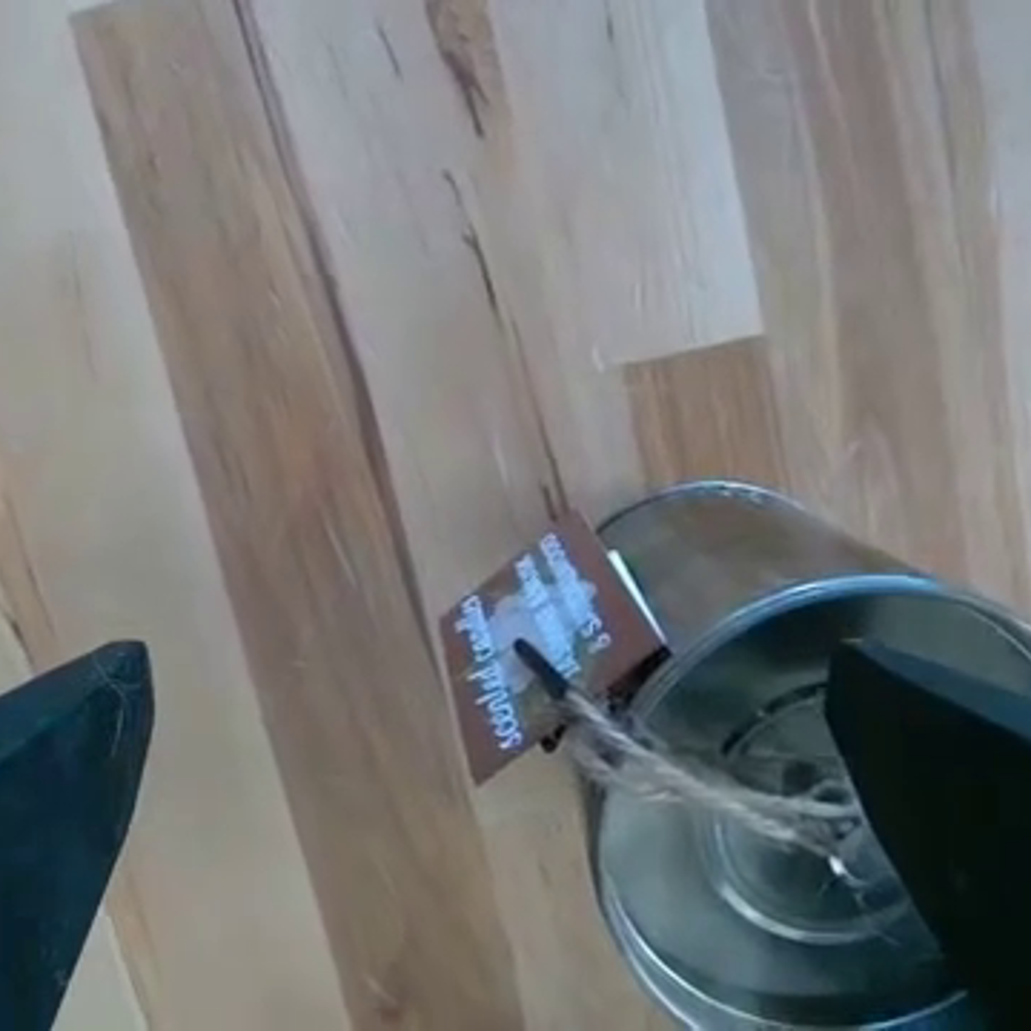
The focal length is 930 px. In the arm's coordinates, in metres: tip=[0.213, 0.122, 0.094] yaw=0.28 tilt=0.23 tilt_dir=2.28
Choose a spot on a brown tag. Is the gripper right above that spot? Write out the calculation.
Brown tag: at (545, 645)
Where the gripper would land: (512, 570)
Error right in the image ≈ 0.005 m
Error up in the image ≈ -0.007 m
Image right, in the arm's axes = (cos(yaw), sin(yaw)) = (cos(0.28), sin(0.28)) = (0.961, 0.276)
Image up, in the arm's axes = (-sin(yaw), cos(yaw)) = (-0.276, 0.961)
Move = error right · image right + error up · image up = 0.005 · (0.961, 0.276) + (-0.007) · (-0.276, 0.961) = (0.007, -0.005) m
Goal = tip + move = (0.213, 0.122) + (0.007, -0.005) = (0.220, 0.117) m
Distance to move = √(0.007² + (-0.005)²) = 0.009 m
Lined up (within 0.02 m)? 0.009 < 0.02, so yes
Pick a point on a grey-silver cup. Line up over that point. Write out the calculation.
Grey-silver cup: at (806, 789)
Where the gripper would land: (512, 570)
Error right in the image ≈ 0.041 m
Error up in the image ≈ -0.022 m
Image right, in the arm's axes = (cos(yaw), sin(yaw)) = (cos(0.28), sin(0.28)) = (0.961, 0.276)
Image up, in the arm's axes = (-sin(yaw), cos(yaw)) = (-0.276, 0.961)
Move = error right · image right + error up · image up = 0.041 · (0.961, 0.276) + (-0.022) · (-0.276, 0.961) = (0.045, -0.010) m
Goal = tip + move = (0.213, 0.122) + (0.045, -0.010) = (0.258, 0.112) m
Distance to move = √(0.045² + (-0.010)²) = 0.046 m
Lined up already (within 0.02 m)? 0.046 ≥ 0.02, so no
